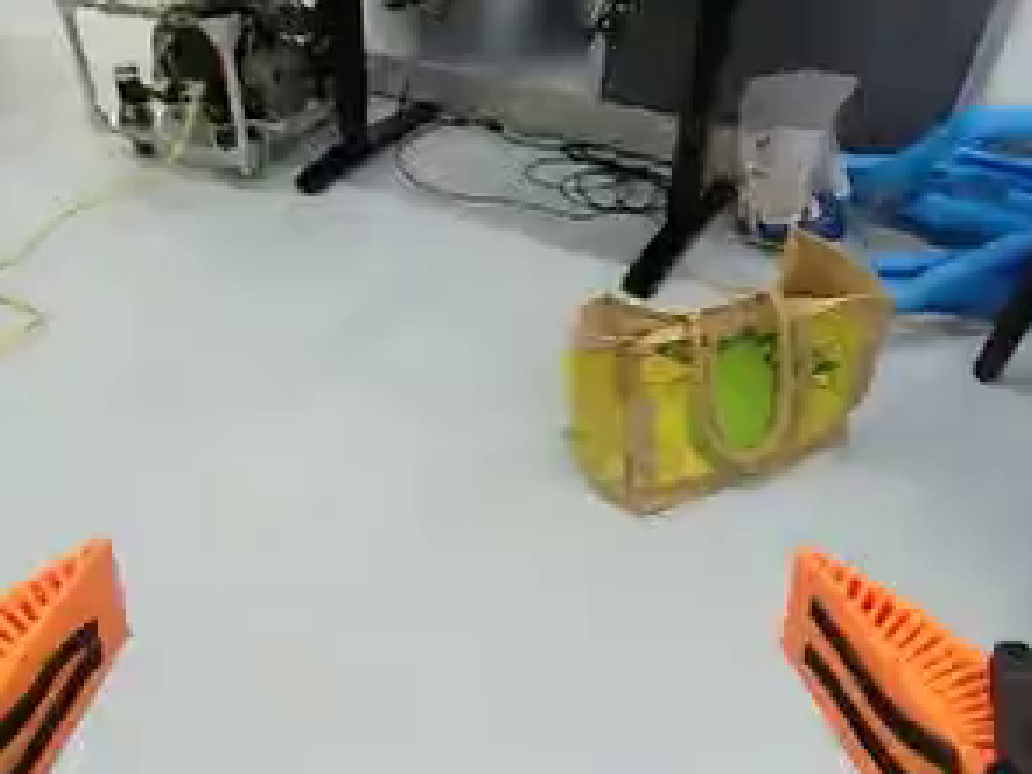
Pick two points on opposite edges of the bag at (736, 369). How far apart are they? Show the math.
Physical span ≈ 49.0 cm
Edge pixels: (576, 421), (885, 321)
Span in pixels = √((885 - 576)² + (421 - 321)²) = 325 px
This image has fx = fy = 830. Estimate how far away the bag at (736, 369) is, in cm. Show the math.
Depth = focal length · physical span / span in pixels = 830 · 49.0 / 325 = 125.1 cm
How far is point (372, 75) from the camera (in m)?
2.533
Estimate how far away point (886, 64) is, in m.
1.828
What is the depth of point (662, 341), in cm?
120.9
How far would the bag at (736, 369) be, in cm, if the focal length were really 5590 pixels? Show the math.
Depth = focal length · physical span / span in pixels = 5590 · 49.0 / 325 = 842.8 cm
